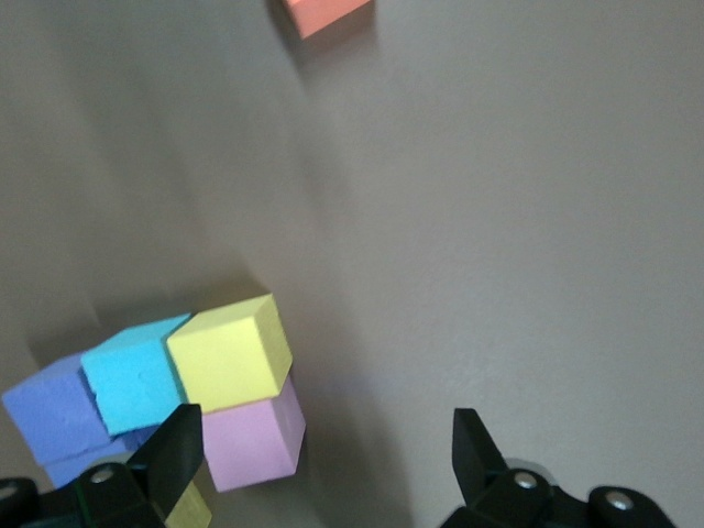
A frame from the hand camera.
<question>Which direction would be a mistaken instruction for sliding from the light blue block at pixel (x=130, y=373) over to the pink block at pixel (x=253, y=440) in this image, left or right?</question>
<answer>left</answer>
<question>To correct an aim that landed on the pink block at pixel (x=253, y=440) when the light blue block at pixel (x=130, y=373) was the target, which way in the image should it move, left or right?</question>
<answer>left</answer>
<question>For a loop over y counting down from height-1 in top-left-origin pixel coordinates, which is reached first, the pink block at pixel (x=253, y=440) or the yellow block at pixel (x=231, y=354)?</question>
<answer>the pink block</answer>
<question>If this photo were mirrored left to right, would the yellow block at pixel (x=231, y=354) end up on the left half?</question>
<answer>no</answer>
